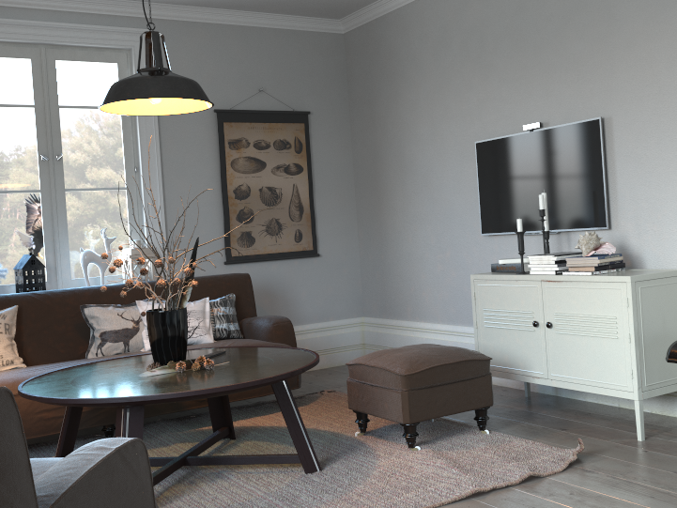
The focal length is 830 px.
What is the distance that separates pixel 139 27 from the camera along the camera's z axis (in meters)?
5.87

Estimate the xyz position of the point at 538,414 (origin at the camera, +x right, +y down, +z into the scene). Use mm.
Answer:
(1072, 861, 4437)

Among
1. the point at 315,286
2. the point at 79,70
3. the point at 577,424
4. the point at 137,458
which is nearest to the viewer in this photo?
the point at 137,458

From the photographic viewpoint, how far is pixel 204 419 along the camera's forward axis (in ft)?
16.2

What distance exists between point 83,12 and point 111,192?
1225 millimetres

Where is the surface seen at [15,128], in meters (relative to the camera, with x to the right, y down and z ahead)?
(-2.09, -0.82, 5.50)

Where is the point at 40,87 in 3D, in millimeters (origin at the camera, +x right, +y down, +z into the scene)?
(-1962, -1099, 5576)

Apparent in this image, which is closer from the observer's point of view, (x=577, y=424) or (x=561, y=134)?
(x=577, y=424)

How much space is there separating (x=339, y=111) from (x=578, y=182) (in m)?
2.59

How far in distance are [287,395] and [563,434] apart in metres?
1.37

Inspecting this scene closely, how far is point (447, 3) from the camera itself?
5531 millimetres

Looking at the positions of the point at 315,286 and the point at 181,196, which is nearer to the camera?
the point at 181,196

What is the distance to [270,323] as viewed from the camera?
16.8 feet

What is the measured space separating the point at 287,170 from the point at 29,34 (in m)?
2.01

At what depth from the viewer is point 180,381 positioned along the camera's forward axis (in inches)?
135

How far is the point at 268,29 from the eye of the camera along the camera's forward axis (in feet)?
20.9

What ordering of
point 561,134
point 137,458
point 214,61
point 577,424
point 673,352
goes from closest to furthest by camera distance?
point 137,458 → point 673,352 → point 577,424 → point 561,134 → point 214,61

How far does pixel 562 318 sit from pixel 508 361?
20.0 inches

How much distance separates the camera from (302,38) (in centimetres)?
652

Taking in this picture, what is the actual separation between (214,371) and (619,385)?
6.08 ft

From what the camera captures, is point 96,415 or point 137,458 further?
point 96,415

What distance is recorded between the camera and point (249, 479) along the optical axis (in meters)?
3.64

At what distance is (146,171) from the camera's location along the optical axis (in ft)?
19.3
